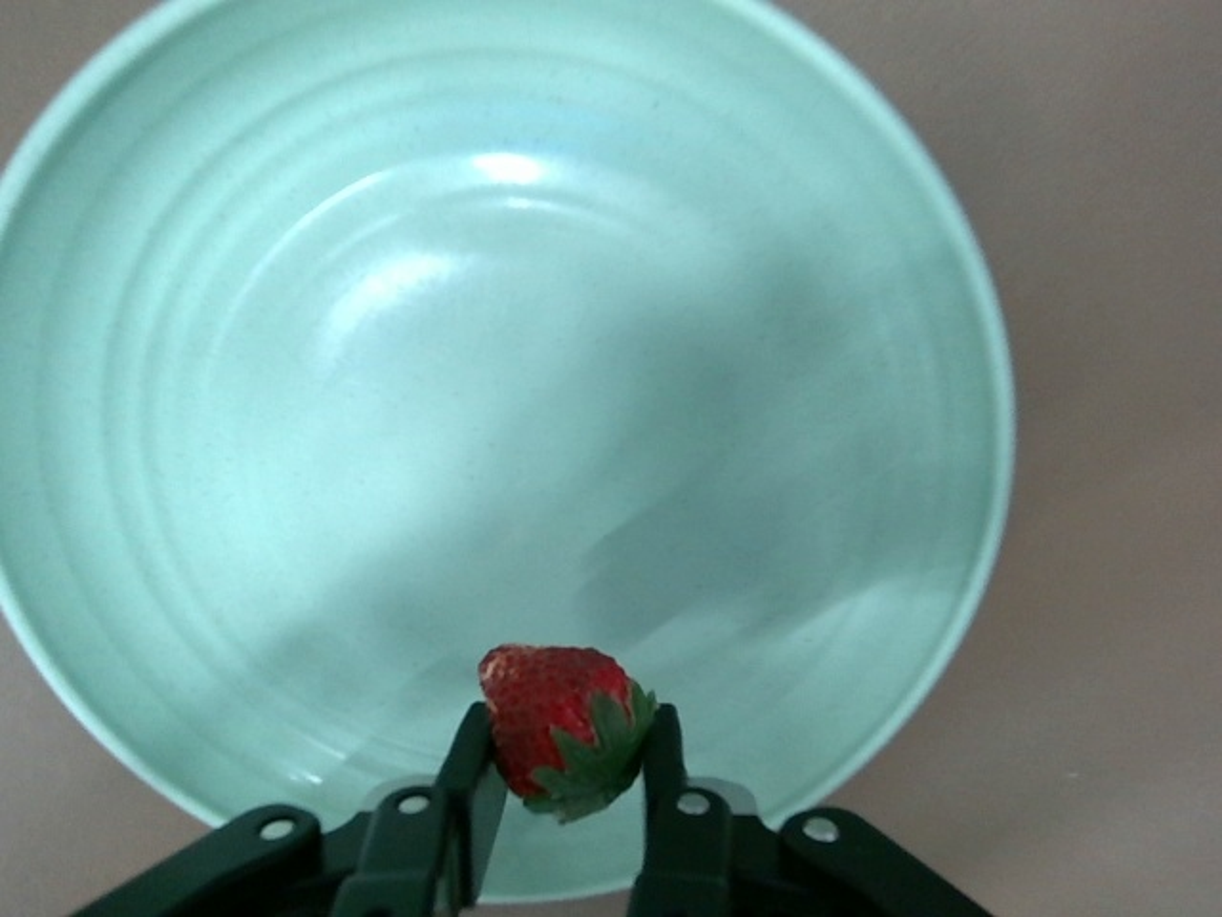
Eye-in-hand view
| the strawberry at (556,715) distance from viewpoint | 0.135 metres. |
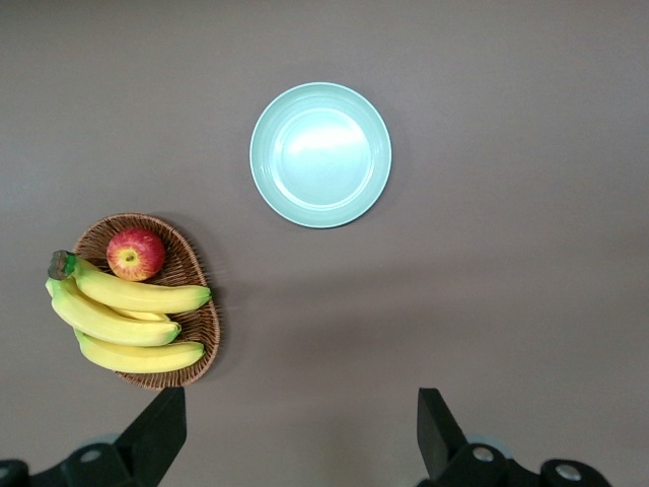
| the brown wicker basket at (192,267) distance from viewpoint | 0.578 metres. |
